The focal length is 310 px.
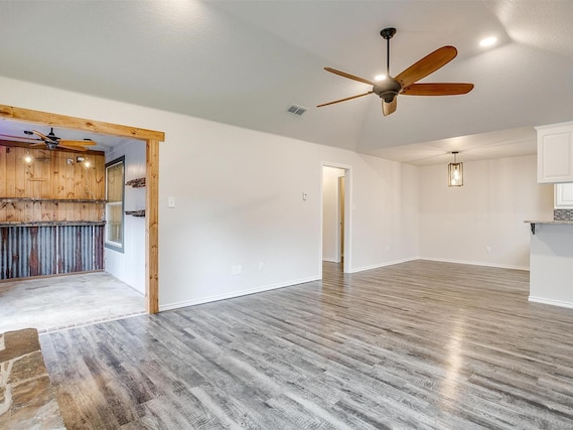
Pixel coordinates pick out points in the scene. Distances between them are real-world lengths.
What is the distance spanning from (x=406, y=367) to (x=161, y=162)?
3515mm

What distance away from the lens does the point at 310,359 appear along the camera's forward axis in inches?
108

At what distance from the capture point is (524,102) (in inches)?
165

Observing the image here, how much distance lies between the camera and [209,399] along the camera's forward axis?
2142 mm

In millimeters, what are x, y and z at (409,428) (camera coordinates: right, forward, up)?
(720, 1856, -1254)

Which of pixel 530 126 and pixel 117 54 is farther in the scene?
pixel 530 126

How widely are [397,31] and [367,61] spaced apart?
0.56 m

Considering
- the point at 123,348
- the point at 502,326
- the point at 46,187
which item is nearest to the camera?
the point at 123,348

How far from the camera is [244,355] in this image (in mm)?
2790

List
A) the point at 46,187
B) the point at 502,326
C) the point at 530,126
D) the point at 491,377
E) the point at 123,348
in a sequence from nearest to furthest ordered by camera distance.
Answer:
the point at 491,377, the point at 123,348, the point at 502,326, the point at 530,126, the point at 46,187

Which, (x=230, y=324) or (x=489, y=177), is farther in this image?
(x=489, y=177)

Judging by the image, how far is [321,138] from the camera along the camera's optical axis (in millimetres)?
5721

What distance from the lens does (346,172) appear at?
6632 millimetres

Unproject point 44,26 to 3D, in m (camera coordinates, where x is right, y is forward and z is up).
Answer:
(-2.08, 2.69, 1.62)

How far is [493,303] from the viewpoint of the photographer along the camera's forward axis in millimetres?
4447

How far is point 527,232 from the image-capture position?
7.12m

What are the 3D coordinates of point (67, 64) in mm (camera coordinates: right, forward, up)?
(-2141, 3066, 1469)

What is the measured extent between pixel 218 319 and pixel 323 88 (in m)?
3.33

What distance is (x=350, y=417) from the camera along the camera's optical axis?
1956 millimetres

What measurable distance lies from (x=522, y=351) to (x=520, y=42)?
321 cm

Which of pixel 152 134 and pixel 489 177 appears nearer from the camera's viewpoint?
pixel 152 134

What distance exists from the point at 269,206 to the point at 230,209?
76cm

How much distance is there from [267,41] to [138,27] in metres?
1.27
